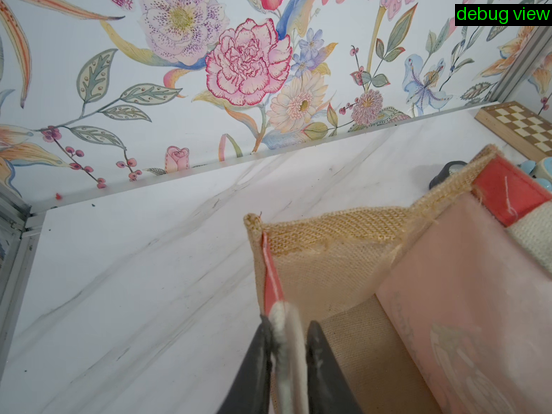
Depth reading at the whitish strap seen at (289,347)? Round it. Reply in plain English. The estimated depth of the whitish strap seen at (289,347) from the camera is 9 cm.
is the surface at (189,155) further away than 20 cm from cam Yes
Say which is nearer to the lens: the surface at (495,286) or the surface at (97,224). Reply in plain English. From the camera's viewpoint, the closer of the surface at (495,286) and the surface at (97,224) is the surface at (495,286).
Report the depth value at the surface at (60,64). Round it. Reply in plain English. In this image, the depth of the surface at (60,64) is roughly 33 cm.
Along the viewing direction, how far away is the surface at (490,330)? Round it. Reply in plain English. The surface at (490,330) appears at a camera distance of 17 cm.
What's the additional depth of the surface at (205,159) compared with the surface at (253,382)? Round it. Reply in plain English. The additional distance from the camera to the surface at (205,159), beyond the surface at (253,382), is 43 cm.
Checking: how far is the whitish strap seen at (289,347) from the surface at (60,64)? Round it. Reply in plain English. Measured in 3D, the distance from the whitish strap seen at (289,347) to the surface at (60,64) is 44 cm.
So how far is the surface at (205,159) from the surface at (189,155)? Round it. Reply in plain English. distance from the surface at (205,159) to the surface at (189,155) is roughly 3 cm
